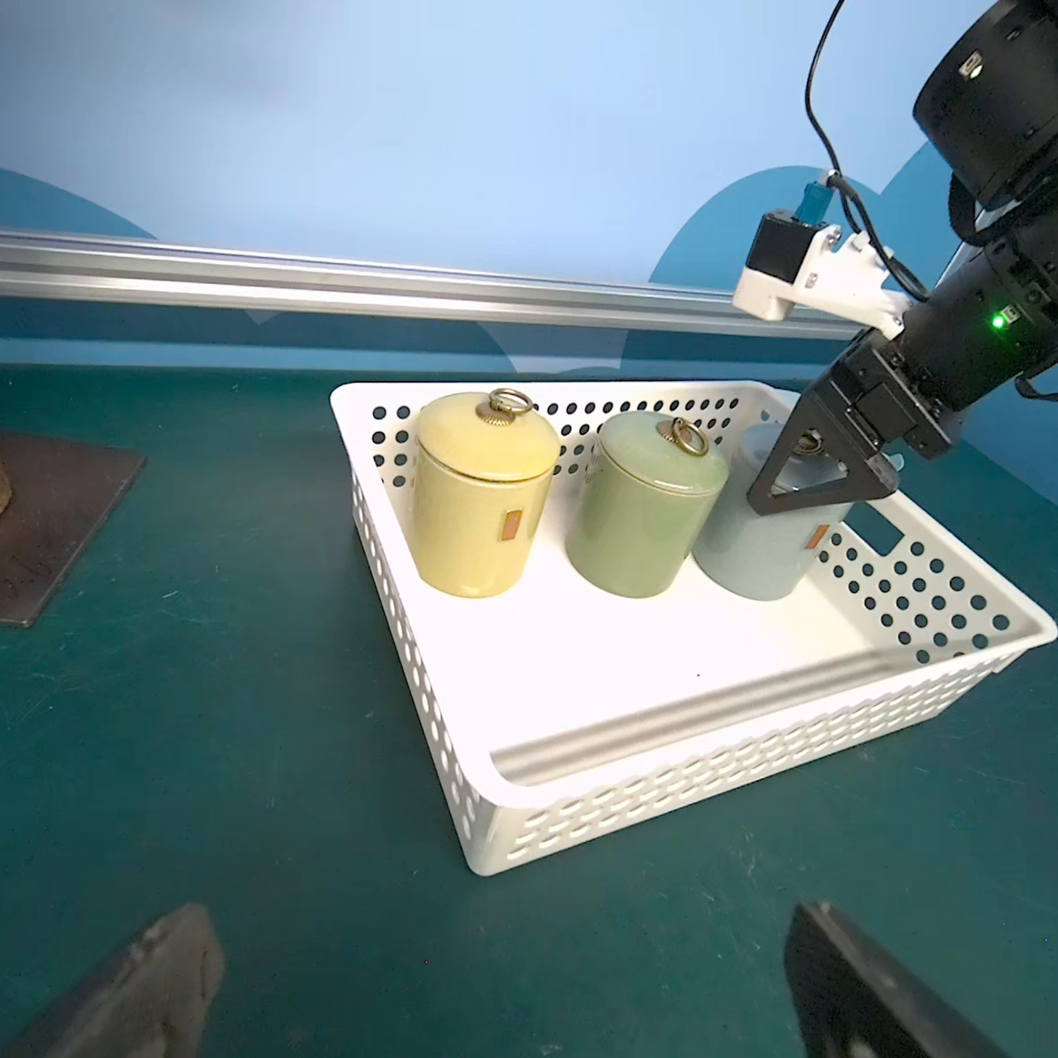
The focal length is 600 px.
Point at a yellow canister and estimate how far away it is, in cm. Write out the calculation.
Pixel: (488, 441)
Opposite edges: (412, 488), (546, 496)
Span in the image = √((546 - 412)² + (496 - 488)²) = 134 px
Real span ≈ 7.2 cm
Distance from the camera = focal length × real span / span in the image = 600 × 7.2 / 134 = 32.2 cm
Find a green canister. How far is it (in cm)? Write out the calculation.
Pixel: (653, 471)
Opposite edges: (586, 475), (699, 531)
Span in the image = √((699 - 586)² + (531 - 475)²) = 126 px
Real span ≈ 7.2 cm
Distance from the camera = focal length × real span / span in the image = 600 × 7.2 / 126 = 34.3 cm
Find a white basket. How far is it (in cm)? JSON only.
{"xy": [606, 707], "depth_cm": 31.4}
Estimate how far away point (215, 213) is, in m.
0.437
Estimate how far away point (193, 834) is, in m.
0.238
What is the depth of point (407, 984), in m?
0.218
